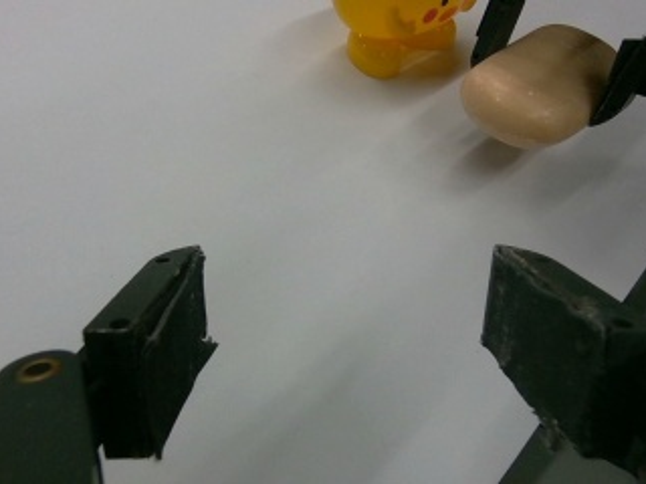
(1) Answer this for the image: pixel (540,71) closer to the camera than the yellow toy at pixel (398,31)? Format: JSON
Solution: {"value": true}
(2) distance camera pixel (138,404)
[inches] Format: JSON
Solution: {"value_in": 2.7}
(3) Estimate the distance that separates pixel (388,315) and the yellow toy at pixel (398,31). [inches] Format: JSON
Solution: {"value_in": 7.0}
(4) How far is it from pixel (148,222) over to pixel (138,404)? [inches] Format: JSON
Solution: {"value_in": 6.3}
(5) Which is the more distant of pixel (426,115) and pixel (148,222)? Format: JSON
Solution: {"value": "pixel (426,115)"}
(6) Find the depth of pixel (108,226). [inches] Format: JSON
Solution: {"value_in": 8.2}
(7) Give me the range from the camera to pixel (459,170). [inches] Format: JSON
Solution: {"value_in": 9.6}
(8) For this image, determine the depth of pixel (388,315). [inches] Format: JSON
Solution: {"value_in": 7.4}
